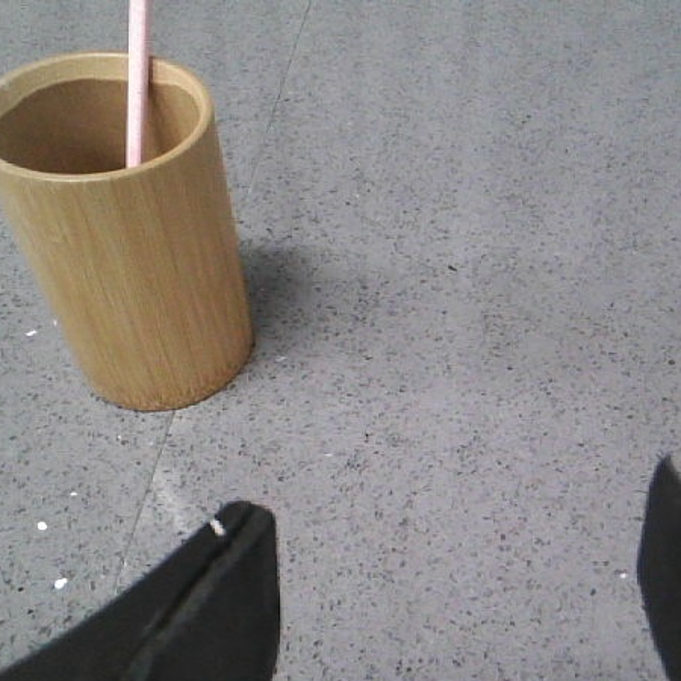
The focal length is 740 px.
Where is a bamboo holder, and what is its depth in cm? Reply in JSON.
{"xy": [120, 226], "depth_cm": 25.8}
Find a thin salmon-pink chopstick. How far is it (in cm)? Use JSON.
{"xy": [135, 85], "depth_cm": 28.6}
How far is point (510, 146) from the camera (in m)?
0.492
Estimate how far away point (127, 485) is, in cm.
31.7
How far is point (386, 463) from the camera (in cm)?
33.2
